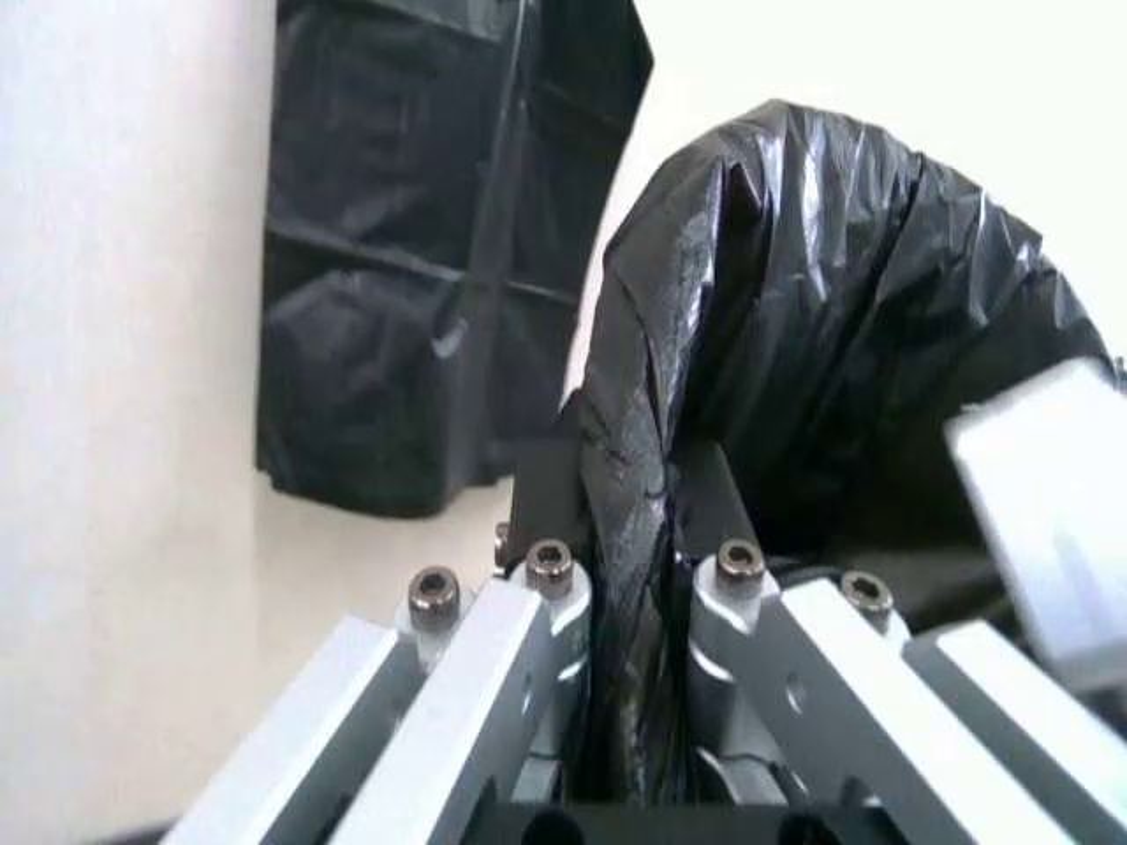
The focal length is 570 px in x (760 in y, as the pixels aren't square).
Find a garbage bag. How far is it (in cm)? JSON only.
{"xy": [448, 132], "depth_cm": 37.7}
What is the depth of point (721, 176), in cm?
12.0
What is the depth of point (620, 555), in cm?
9.5
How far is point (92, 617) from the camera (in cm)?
43.2
